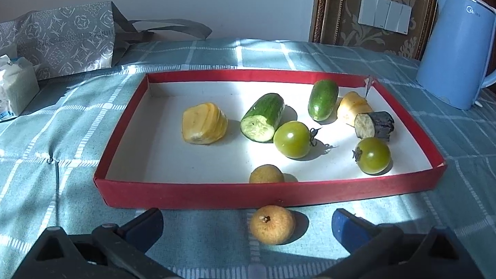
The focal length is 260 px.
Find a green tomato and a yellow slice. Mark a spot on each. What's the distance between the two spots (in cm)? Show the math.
Green tomato: at (292, 140), depth ≈ 22.1 cm
Yellow slice: at (204, 124), depth ≈ 23.2 cm
Offset across the image ≈ 8.0 cm
Depth offset = 23.2 - 22.1 = 1.1 cm
Total distance = √(offset across the image² + depth offset²) = √(8.0² + 1.1²) = 8.1 cm
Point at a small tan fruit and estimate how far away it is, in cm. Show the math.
Location: (266, 174)
Opposite edges: (250, 174), (282, 173)
Size in the image = √((282 - 250)² + (174 - 173)²) = 32 px
Physical size ≈ 2.4 cm
Distance from the camera = focal length · physical size / size in the image = 260 · 2.4 / 32 = 19.5 cm
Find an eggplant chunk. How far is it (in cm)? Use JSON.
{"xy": [374, 126], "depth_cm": 24.2}
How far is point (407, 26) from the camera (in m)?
0.570
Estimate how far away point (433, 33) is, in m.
0.380
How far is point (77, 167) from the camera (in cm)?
21.3
